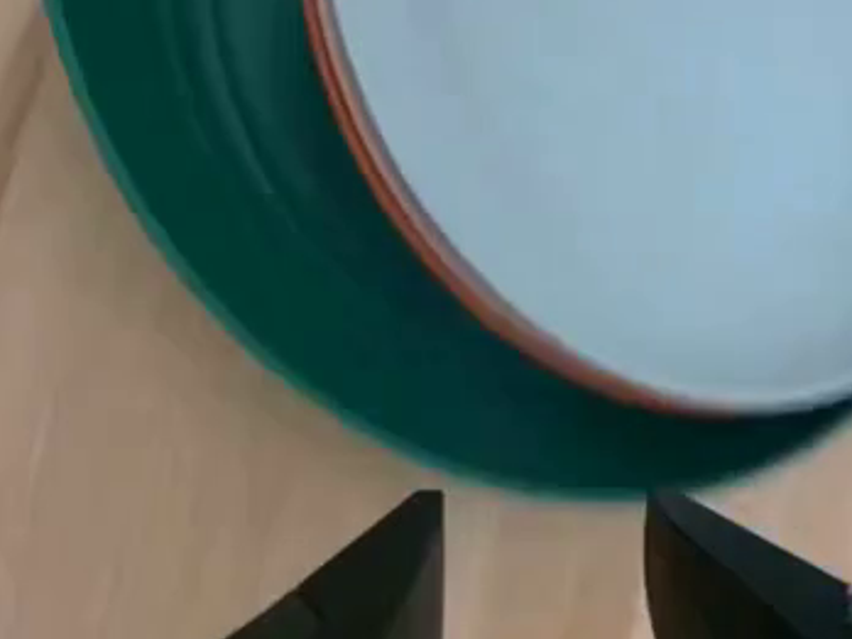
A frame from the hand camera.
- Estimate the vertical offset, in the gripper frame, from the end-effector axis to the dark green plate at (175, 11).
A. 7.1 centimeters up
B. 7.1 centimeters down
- A. 7.1 centimeters up
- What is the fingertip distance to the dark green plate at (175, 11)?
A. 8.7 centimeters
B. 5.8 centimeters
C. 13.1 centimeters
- C. 13.1 centimeters
